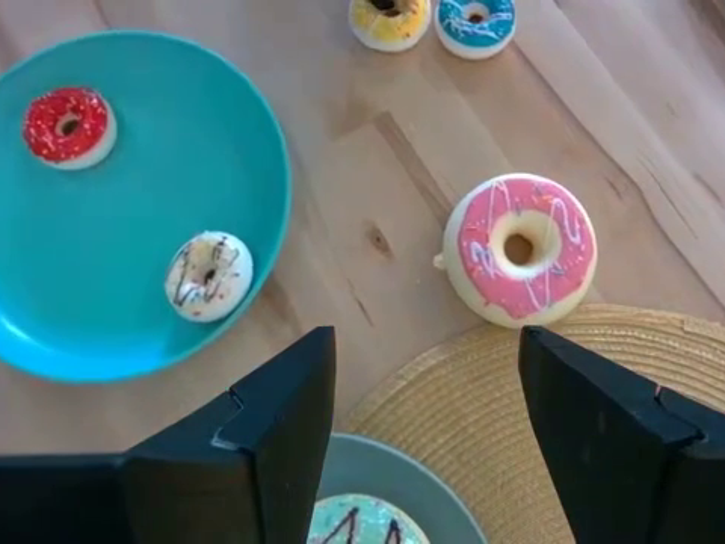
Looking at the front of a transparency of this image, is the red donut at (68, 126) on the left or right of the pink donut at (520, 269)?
Left.

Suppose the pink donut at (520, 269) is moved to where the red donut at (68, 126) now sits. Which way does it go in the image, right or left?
Left.

